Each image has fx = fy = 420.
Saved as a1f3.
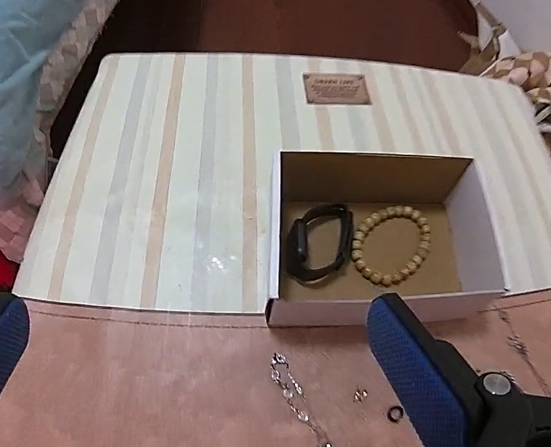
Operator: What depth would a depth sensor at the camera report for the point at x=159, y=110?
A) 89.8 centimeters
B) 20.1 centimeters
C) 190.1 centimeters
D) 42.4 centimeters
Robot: D)
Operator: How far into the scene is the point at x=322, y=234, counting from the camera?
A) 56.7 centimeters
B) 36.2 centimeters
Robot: B)
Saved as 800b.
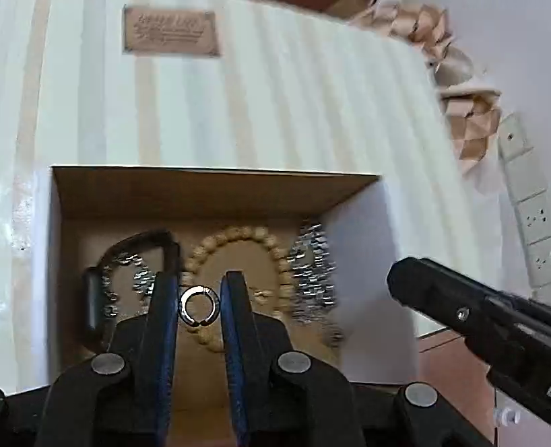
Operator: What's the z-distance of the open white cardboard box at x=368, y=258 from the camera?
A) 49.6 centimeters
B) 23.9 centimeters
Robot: B)
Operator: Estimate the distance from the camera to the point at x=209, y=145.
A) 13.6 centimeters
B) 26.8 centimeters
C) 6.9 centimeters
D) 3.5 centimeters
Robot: B)
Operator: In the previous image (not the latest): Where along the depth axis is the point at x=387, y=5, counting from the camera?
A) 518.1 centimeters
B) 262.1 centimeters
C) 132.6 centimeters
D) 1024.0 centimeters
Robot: C)
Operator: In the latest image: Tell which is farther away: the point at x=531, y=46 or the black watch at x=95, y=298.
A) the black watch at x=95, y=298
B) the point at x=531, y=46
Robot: B)
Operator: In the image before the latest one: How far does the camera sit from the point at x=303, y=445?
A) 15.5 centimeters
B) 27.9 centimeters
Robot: B)
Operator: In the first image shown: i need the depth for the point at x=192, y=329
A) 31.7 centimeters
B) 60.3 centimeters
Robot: A)
